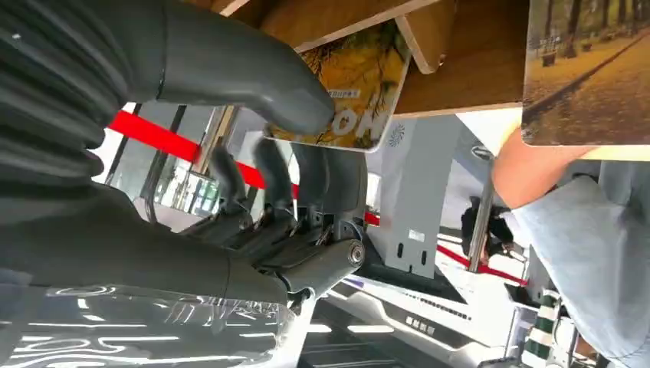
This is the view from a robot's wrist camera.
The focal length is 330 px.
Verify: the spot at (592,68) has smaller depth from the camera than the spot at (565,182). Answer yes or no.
Yes
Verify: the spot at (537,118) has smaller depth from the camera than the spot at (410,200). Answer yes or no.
Yes
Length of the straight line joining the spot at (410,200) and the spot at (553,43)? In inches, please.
~44.3 inches
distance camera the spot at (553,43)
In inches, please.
~3.3 inches
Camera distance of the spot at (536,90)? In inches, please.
~3.4 inches
